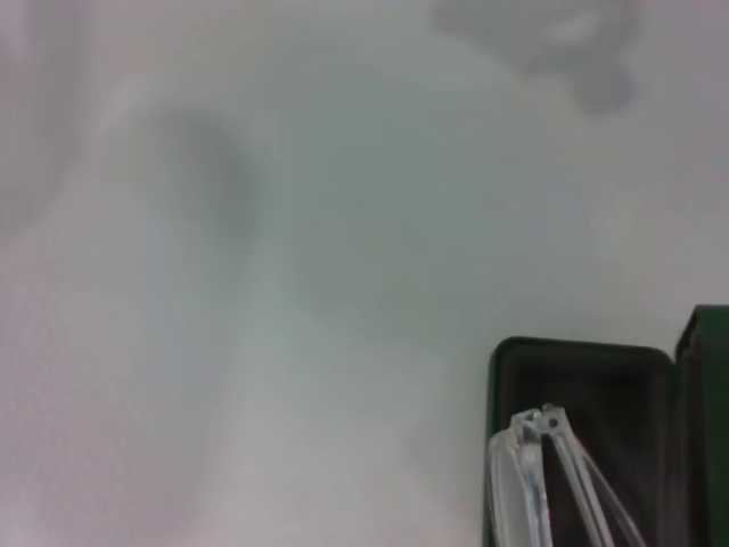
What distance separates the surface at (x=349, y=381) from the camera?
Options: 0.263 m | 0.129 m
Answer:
0.263 m
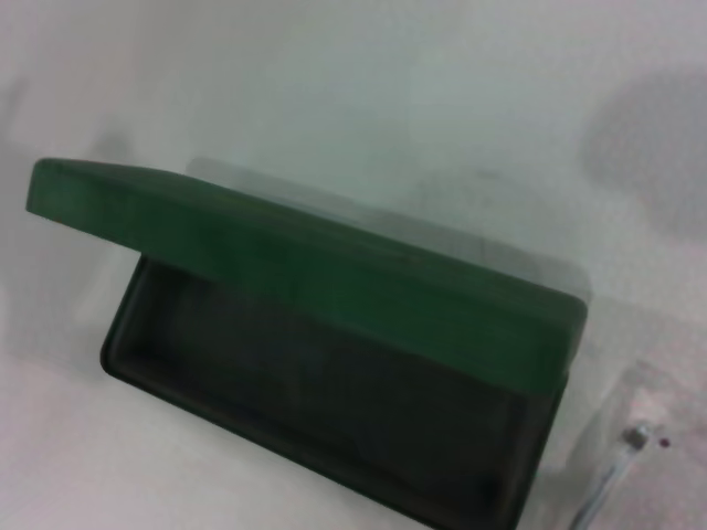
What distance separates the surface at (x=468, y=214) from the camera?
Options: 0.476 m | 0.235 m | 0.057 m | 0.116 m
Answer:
0.235 m
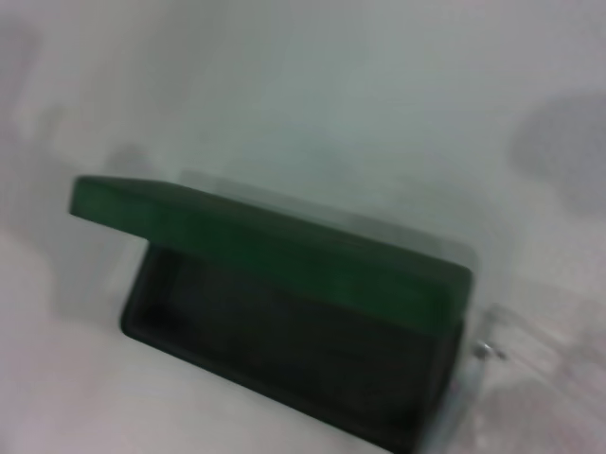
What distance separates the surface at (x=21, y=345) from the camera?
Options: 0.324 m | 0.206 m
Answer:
0.324 m
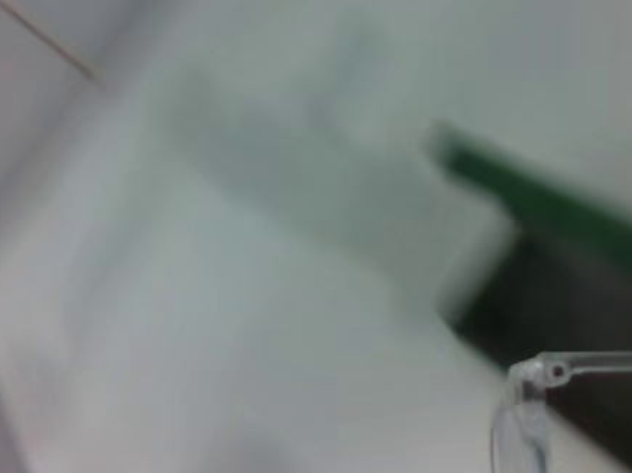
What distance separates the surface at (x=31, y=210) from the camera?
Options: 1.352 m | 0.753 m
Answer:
0.753 m
